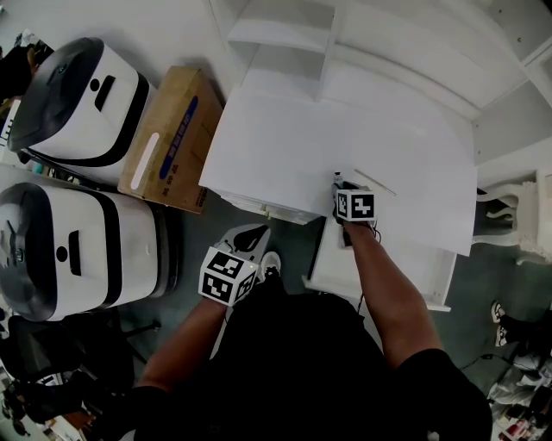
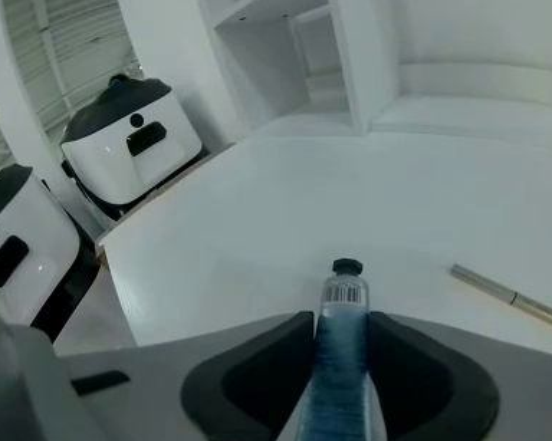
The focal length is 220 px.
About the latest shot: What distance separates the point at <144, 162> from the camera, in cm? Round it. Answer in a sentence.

The point at <144, 162> has a depth from the camera of 83 cm.

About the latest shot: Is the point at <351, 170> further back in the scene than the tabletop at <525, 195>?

yes

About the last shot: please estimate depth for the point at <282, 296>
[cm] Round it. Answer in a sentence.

The point at <282, 296> has a depth from the camera of 15 cm.

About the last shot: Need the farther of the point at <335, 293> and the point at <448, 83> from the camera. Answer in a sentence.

From the camera's viewpoint, the farther of the point at <335, 293> and the point at <448, 83> is the point at <448, 83>.

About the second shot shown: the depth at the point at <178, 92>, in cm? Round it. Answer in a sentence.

By my estimate, the point at <178, 92> is 112 cm from the camera.

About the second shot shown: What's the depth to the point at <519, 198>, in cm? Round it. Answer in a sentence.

The range from the camera to the point at <519, 198> is 11 cm.

